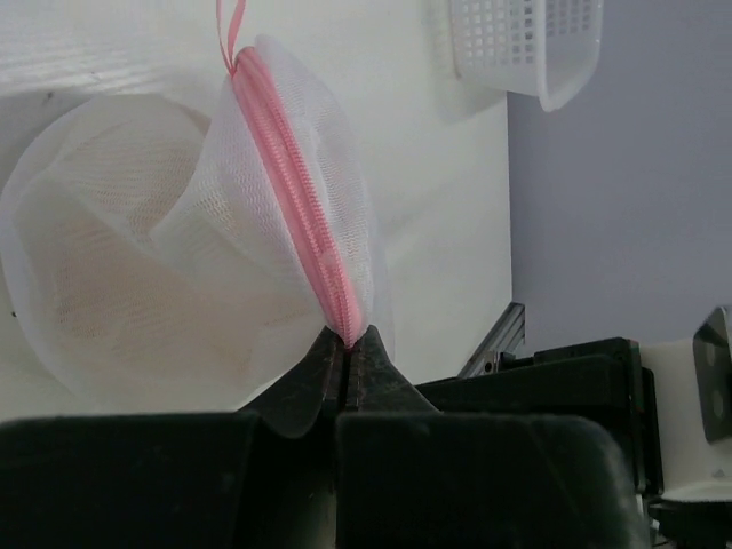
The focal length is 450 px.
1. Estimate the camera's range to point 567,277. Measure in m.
~0.743 m
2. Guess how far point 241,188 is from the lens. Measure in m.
~0.122 m
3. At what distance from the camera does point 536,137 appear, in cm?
~67.0 cm
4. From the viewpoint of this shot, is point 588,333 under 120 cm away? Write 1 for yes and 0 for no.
1
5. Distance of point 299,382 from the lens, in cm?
~9.2 cm
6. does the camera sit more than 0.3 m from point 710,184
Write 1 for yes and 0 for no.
1
